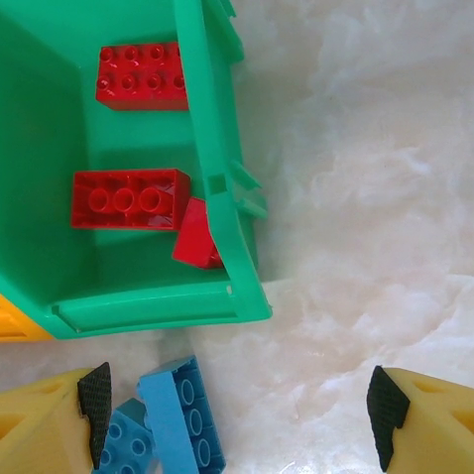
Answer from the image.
Do I correct left or right to get aligned with the blue brick at (171, 390)?

left

Sideways adjustment for the blue lego at (129, 448)? (Unit: cm)

5.9 centimeters to the left

What vertical offset, in the gripper frame, lies between the blue lego at (129, 448) and the gripper's approach axis? (Unit: cm)

12.4 centimeters down

What's the lateral misalignment of the small red lego at (194, 248) relative to the jaws? (Unit: cm)

2.0 centimeters to the left

Determine the axial distance between the fingertips and the blue lego at (129, 448). (Unit: cm)

7.4 centimeters

Could you estimate how far the small red lego at (194, 248) is from the camera? (Unit: cm)

19.0 centimeters

